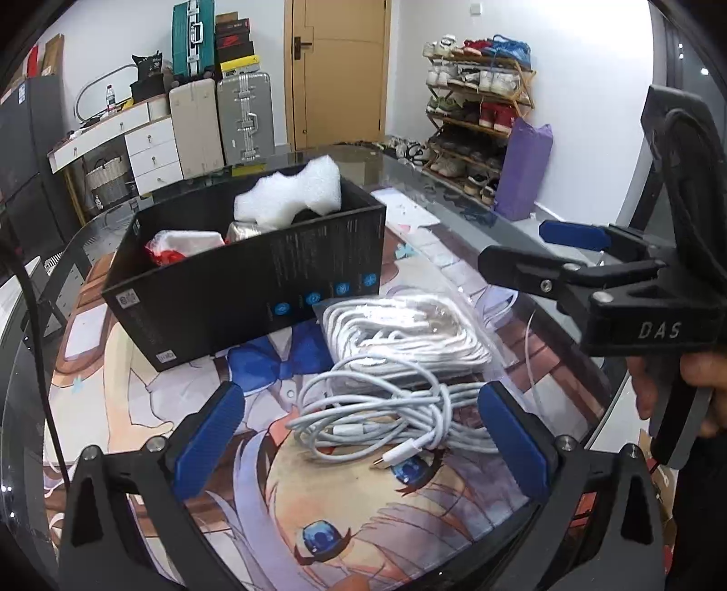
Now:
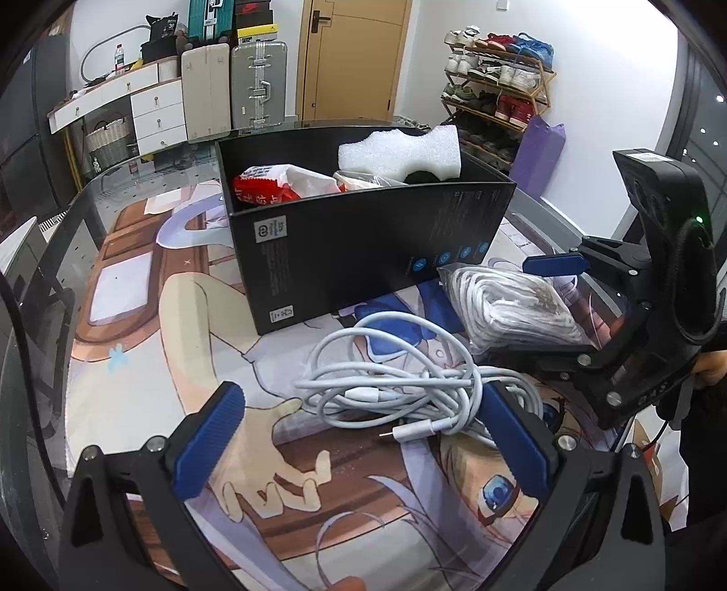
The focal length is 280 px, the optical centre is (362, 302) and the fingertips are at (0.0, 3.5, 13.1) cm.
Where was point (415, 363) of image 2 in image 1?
[265, 400]
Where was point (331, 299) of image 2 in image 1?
[211, 342]
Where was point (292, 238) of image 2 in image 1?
[149, 303]
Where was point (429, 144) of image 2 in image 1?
[302, 182]
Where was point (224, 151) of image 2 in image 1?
[140, 220]
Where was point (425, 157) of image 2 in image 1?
[298, 197]
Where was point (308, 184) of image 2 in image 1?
[192, 244]
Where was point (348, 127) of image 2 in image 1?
[250, 175]
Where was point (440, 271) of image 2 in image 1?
[314, 309]
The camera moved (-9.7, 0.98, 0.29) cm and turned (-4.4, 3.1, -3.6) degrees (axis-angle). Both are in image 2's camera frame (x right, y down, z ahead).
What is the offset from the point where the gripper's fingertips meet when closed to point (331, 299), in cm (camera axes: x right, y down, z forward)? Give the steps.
Same point in image 1: (211, 342)
Lens distortion: too large to triangulate
Depth ≈ 15.3 cm
Right of the camera = (x − centre x) × depth ÷ focal length = (331 − 362) × 15.3 ÷ 280 = -1.7 cm
Down from the camera = (y − centre y) × depth ÷ focal length = (299 − 302) × 15.3 ÷ 280 = -0.2 cm
From the fingertips = (right, down, depth) − fingertips = (-1.7, -0.2, 15.3) − (0.0, 3.5, 13.1) = (-1.7, -3.7, 2.2) cm
Would the fingertips close on that exact spot? no
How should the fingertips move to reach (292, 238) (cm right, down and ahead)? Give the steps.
Same point in image 1: (149, 303)
Lens distortion: too large to triangulate
Depth ≈ 11.1 cm
Right of the camera = (x − centre x) × depth ÷ focal length = (292 − 362) × 11.1 ÷ 280 = -2.8 cm
Down from the camera = (y − centre y) × depth ÷ focal length = (238 − 302) × 11.1 ÷ 280 = -2.5 cm
From the fingertips = (right, down, depth) − fingertips = (-2.8, -2.5, 11.1) − (0.0, 3.5, 13.1) = (-2.8, -6.0, -2.0) cm
Would the fingertips close on that exact spot? no
